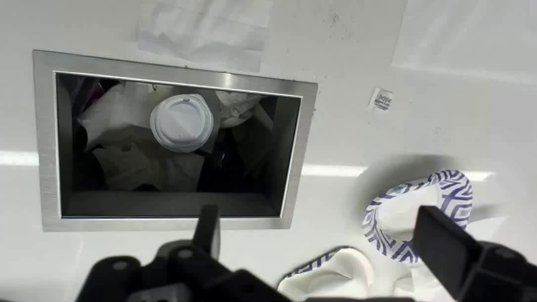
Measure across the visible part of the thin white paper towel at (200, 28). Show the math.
Actual size ≈ 12.9 cm
Edges: (139, 21), (268, 36)
Size in the image = √((268 − 139)² + (36 − 21)²) = 130 px
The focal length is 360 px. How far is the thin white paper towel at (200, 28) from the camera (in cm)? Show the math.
Depth = focal length × actual size ÷ size in the image = 360 × 12.9 ÷ 130 = 35.7 cm
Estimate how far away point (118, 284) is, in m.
0.099
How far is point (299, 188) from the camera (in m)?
0.467
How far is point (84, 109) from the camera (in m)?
0.538
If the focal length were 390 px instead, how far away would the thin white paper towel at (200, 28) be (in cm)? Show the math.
Depth = focal length × actual size ÷ size in the image = 390 × 12.9 ÷ 130 = 38.7 cm
